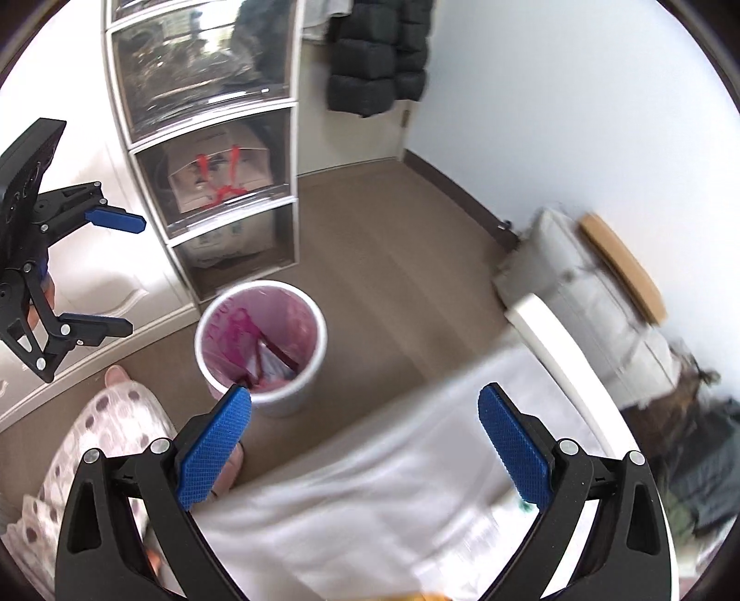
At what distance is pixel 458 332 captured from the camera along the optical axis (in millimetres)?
909

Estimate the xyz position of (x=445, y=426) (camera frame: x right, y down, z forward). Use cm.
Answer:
(9.5, 13.6, 30.2)

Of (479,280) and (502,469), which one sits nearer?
(502,469)

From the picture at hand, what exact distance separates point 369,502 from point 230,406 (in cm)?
23.5

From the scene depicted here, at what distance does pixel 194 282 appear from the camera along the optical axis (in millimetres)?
795

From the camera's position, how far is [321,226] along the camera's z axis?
1.103 m

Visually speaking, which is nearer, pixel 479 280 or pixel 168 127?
pixel 168 127

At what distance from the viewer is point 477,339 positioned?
90.1cm

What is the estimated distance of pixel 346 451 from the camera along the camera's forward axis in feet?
0.921

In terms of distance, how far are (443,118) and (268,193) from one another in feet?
3.175

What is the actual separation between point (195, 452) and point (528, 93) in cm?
126.5

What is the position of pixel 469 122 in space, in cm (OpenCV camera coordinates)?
(46.9, -83.5, 101.0)

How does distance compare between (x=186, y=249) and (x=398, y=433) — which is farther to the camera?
(x=186, y=249)

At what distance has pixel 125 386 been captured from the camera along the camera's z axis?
10.62 inches

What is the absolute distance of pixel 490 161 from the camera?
1.038 metres

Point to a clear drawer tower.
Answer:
(208, 139)

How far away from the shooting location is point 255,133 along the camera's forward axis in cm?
57.4

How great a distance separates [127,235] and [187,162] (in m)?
0.227
